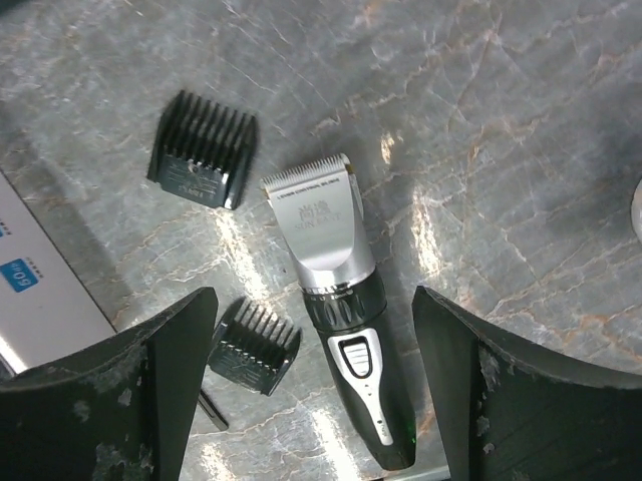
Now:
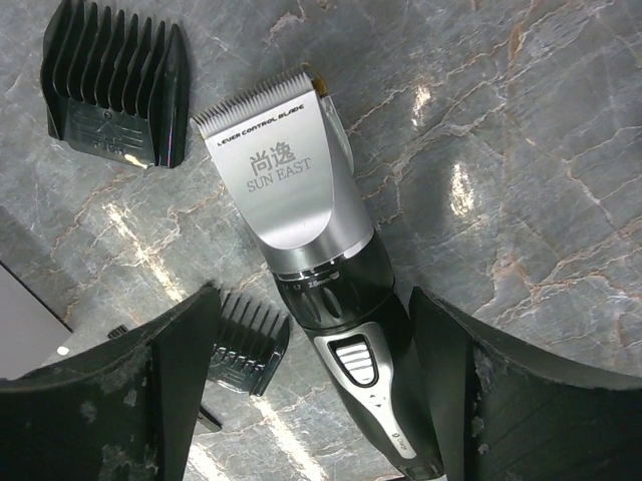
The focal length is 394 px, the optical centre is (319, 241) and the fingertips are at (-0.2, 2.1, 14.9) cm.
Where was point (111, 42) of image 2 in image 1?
[208, 122]
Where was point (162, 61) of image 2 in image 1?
[240, 138]
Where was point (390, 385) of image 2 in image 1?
[380, 378]
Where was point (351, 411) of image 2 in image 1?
[345, 403]
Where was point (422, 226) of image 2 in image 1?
[406, 268]
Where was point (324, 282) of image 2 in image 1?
[342, 296]
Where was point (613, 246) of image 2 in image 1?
[535, 291]
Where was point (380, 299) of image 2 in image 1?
[377, 313]
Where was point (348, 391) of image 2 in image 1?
[348, 381]
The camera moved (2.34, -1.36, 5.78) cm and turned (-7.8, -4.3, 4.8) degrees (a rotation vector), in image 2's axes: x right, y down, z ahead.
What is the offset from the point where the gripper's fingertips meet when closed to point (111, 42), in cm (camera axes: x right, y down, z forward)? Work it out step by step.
Match in image 1: (208, 122)
Lens distortion: small
With the camera's turn undone = (208, 122) rotated by (7.8, 4.3, -4.8) degrees = (223, 73)
Parallax in x = 223 - 111 = 112 px
Pixels from centre = 223 - 319 = -96 px
Depth = (focal length * move right - pixels from centre * move ahead) / parallax = (394 * 2.34 - (-96) * 5.78) / 112 = (921.96 - (-554.88)) / 112 = 1476.84 / 112 = 13.2 cm
Right of the camera ≈ -7.1 cm
Down from the camera ≈ -6.8 cm
From the fingertips = (right, down, depth) - fingertips = (-7.1, -6.8, 13.2) - (-0.2, 2.1, 14.9) = (-6.9, -8.9, -1.7) cm
Would the fingertips close on that exact spot? no
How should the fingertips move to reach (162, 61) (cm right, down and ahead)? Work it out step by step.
Match in image 1: (240, 138)
Lens distortion: small
With the camera's turn undone = (240, 138) rotated by (7.8, 4.3, -4.8) degrees = (257, 86)
Parallax in x = 257 - 162 = 95 px
Pixels from centre = 257 - 319 = -62 px
Depth = (focal length * move right - pixels from centre * move ahead) / parallax = (394 * 2.34 - (-62) * 5.78) / 95 = (921.96 - (-358.36)) / 95 = 1280.32 / 95 = 13.5 cm
Right of the camera = (x - centre x) * depth / focal length = (162 - 319) * 13.5 / 394 = -5.4 cm
Down from the camera = (y - centre y) * depth / focal length = (61 - 241) * 13.5 / 394 = -6.2 cm
From the fingertips = (right, down, depth) - fingertips = (-5.4, -6.2, 13.5) - (-0.2, 2.1, 14.9) = (-5.2, -8.3, -1.4) cm
Would the fingertips close on that exact spot? no
